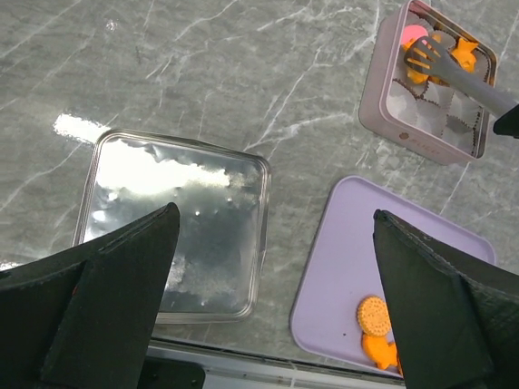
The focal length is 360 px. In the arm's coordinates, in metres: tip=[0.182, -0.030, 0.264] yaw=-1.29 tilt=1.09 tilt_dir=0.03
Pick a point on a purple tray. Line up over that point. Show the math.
Purple tray: at (341, 273)
Going straight down, the gripper lands at: (182, 221)
Offset right in the picture ~ 0.196 m
Offset up in the picture ~ -0.061 m
Picture right, in the arm's axes = (cos(yaw), sin(yaw)) = (cos(-1.29), sin(-1.29)) = (0.277, -0.961)
Picture up, in the arm's axes = (-sin(yaw), cos(yaw)) = (0.961, 0.277)
Move = offset right * picture right + offset up * picture up = 0.196 * (0.277, -0.961) + (-0.061) * (0.961, 0.277) = (-0.004, -0.205) m
New position = tip + move = (0.182, -0.030) + (-0.004, -0.205) = (0.178, -0.235) m
Length of the move = sqrt((-0.004)**2 + (-0.205)**2) = 0.205 m
Already lined up (within 0.02 m)? 0.205 >= 0.02, so no
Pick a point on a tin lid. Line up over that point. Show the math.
Tin lid: at (141, 171)
Going straight down, the gripper lands at: (182, 221)
Offset right in the picture ~ -0.044 m
Offset up in the picture ~ 0.050 m
Picture right, in the arm's axes = (cos(yaw), sin(yaw)) = (cos(-1.29), sin(-1.29)) = (0.277, -0.961)
Picture up, in the arm's axes = (-sin(yaw), cos(yaw)) = (0.961, 0.277)
Move = offset right * picture right + offset up * picture up = -0.044 * (0.277, -0.961) + 0.050 * (0.961, 0.277) = (0.036, 0.056) m
New position = tip + move = (0.182, -0.030) + (0.036, 0.056) = (0.218, 0.026) m
Length of the move = sqrt(0.036**2 + 0.056**2) = 0.067 m
Already lined up (within 0.02 m)? 0.067 >= 0.02, so no
